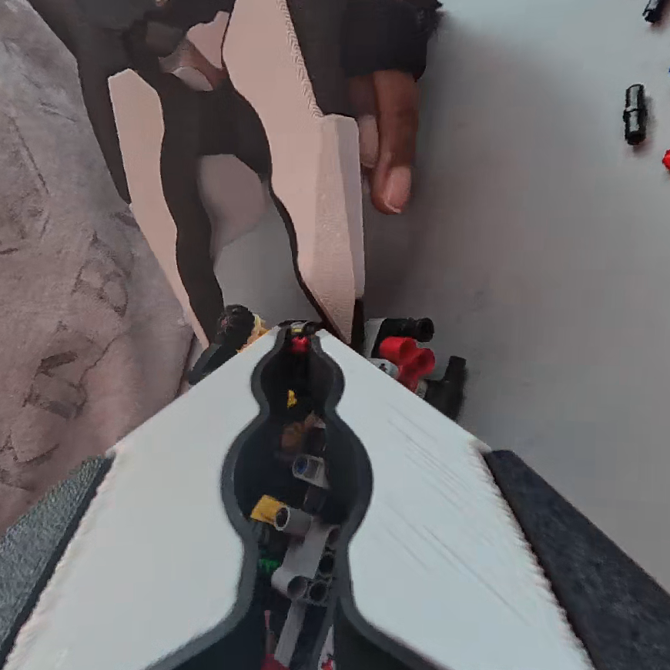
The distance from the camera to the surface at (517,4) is 9.5 inches.
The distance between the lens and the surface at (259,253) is 12.8 inches.
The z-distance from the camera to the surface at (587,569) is 3.0 inches.
